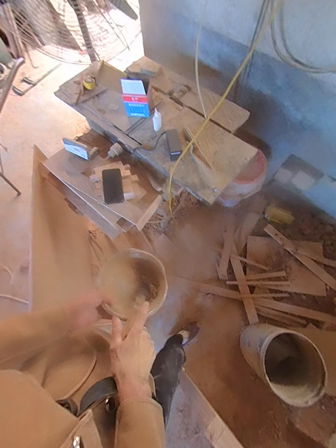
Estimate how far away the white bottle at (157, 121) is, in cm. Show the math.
Opposite edges: (155, 107), (158, 131)
Physical size ≈ 10.4 cm
Apparent size = √((158 − 155)² + (131 − 107)²) = 24 px
Focal length ≈ 190 px
Distance = focal length × physical size ÷ apparent size = 190 × 10.4 ÷ 24 = 82.3 cm
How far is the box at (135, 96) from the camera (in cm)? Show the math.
Opposite edges: (132, 79), (137, 117)
Physical size ≈ 16.6 cm
Apparent size = √((137 − 132)² + (117 − 79)²) = 38 px
Distance = focal length × physical size ÷ apparent size = 190 × 16.6 ÷ 38 = 83.0 cm
